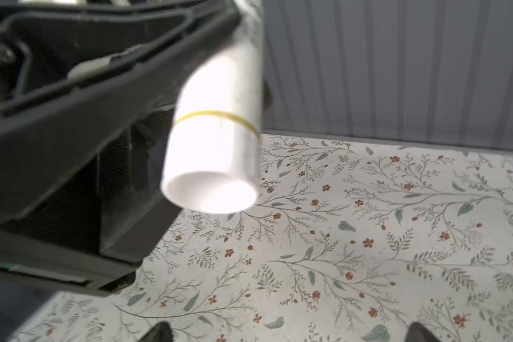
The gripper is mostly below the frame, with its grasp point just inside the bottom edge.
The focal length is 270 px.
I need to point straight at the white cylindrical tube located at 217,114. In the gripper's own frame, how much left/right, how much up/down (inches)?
0.7 inches left; 2.8 inches up.
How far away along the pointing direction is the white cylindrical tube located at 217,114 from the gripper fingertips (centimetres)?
0.5 centimetres.
